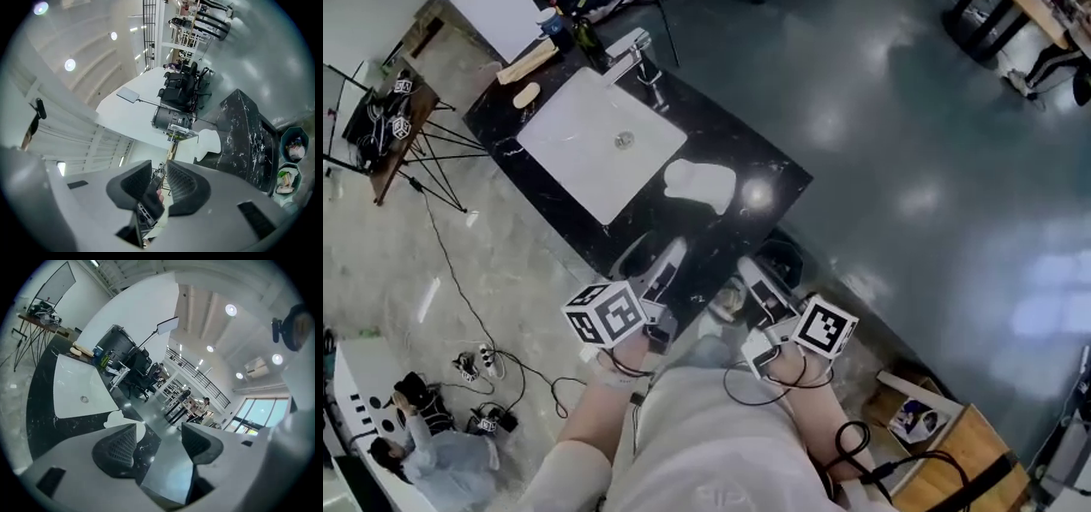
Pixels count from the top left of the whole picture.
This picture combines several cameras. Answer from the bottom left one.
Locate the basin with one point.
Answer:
(74, 387)

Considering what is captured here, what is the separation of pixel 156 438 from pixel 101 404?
1.177ft

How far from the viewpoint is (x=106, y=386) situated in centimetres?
44.1

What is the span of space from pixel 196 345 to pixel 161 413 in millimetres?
6669

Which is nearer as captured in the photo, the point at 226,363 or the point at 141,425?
the point at 141,425

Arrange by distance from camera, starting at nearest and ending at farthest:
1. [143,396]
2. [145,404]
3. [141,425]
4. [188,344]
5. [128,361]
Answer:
1. [141,425]
2. [128,361]
3. [145,404]
4. [143,396]
5. [188,344]

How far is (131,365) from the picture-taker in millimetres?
1717

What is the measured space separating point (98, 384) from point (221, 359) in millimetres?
7908

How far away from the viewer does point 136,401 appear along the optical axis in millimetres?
1865

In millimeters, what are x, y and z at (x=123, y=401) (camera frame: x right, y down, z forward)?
(-239, 97, 477)

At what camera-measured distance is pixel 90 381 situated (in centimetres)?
35.3

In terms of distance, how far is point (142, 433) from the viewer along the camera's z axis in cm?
27.9

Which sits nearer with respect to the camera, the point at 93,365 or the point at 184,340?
the point at 93,365

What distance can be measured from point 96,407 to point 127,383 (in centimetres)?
184.9

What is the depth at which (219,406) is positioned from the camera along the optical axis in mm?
5223

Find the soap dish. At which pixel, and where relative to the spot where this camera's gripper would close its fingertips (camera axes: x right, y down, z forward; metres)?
[118,418], offset (-0.178, 0.082, 0.168)

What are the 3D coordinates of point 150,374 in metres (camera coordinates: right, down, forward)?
(-0.262, -0.379, 2.321)

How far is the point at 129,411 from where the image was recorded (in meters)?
0.43

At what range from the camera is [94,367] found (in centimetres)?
48.5
